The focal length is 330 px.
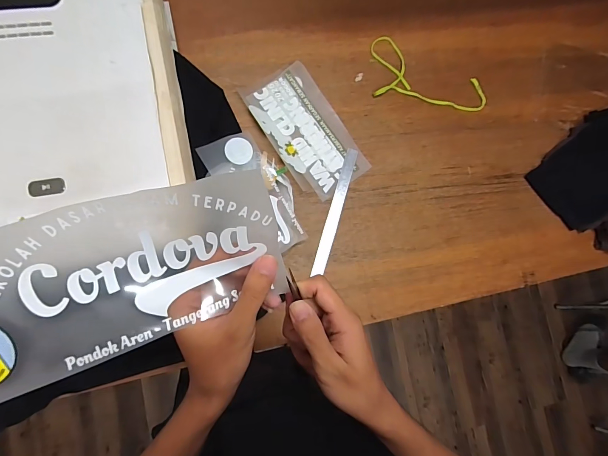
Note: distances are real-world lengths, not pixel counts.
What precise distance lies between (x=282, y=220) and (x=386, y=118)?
352mm

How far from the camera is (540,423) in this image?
62.90 inches

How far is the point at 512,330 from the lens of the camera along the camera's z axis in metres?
1.626

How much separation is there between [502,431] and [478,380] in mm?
267

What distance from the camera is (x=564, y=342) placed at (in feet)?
5.397

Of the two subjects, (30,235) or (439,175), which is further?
(439,175)

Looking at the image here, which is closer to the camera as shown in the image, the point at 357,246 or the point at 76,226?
the point at 76,226

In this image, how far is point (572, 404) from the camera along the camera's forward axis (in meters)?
1.629

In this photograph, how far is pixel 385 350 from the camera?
1.507 meters

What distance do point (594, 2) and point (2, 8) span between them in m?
1.342

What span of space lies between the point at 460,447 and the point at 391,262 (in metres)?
1.313

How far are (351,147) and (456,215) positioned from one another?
29.0 cm

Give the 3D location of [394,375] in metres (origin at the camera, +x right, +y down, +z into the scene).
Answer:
(0.412, 0.676, 1.495)

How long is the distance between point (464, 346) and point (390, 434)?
151.2cm

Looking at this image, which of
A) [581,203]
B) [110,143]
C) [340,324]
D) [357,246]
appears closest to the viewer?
[340,324]

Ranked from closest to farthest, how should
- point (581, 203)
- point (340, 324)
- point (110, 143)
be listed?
point (340, 324)
point (110, 143)
point (581, 203)

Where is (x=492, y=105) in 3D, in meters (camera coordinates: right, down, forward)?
(0.455, -0.294, 0.832)

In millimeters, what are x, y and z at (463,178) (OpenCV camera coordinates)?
(374, -114, 797)

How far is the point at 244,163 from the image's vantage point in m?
0.662

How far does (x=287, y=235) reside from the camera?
64.9 centimetres

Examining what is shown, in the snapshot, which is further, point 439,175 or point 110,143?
point 439,175

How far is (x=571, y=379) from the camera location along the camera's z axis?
65.28 inches

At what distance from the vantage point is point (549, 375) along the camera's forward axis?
63.72 inches
